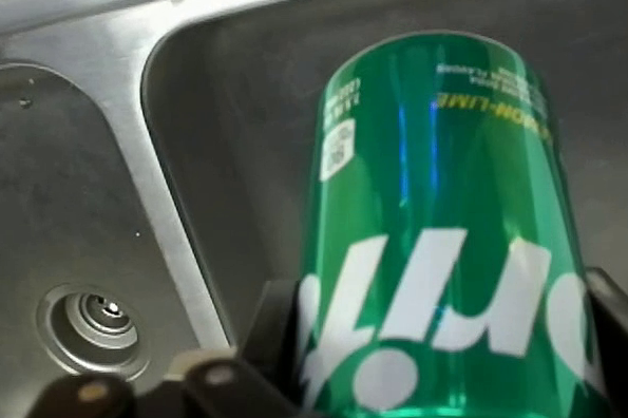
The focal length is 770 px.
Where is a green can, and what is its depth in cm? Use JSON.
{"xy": [440, 245], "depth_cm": 12.1}
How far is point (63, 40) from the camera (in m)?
0.443
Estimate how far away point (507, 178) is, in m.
0.131
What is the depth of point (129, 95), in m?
0.450
